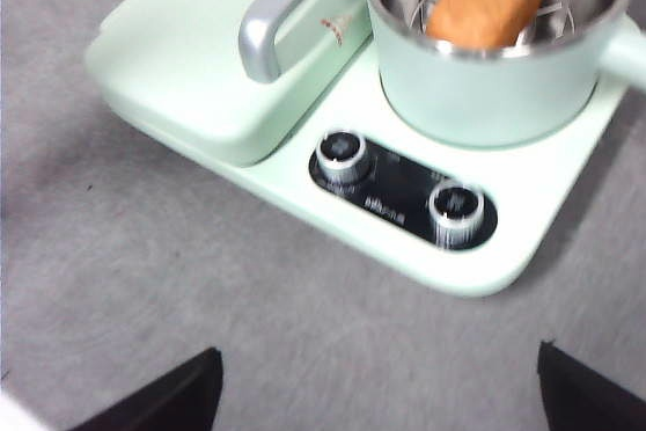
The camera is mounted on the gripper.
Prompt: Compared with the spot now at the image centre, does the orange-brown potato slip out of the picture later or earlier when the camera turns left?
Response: earlier

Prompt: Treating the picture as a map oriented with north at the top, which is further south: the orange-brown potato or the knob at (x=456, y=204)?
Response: the knob

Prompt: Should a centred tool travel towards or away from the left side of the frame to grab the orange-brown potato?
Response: away from

